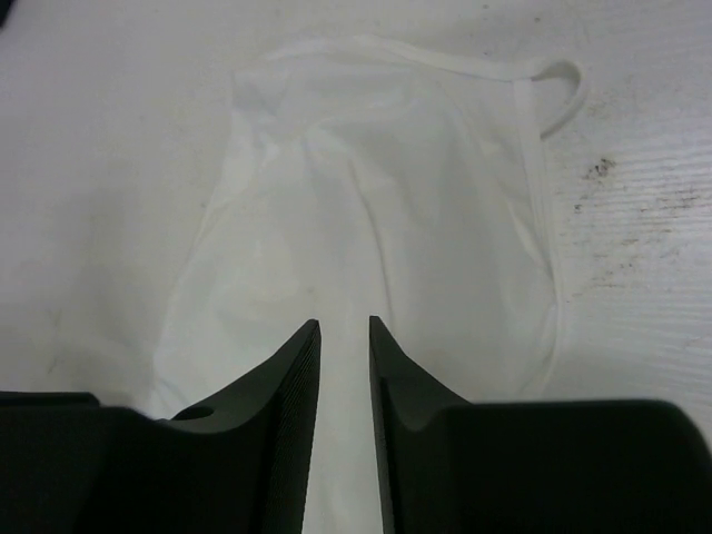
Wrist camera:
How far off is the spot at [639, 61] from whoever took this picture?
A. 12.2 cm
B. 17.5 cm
B
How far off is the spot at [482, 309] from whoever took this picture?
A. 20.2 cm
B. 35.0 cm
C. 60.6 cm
A
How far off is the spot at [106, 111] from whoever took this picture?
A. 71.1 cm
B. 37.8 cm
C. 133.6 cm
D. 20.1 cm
B
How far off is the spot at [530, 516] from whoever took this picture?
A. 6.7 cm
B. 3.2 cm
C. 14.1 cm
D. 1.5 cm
B
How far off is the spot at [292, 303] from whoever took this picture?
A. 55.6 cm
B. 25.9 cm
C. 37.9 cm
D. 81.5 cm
B
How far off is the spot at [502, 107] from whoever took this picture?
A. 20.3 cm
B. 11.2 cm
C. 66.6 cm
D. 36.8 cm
A
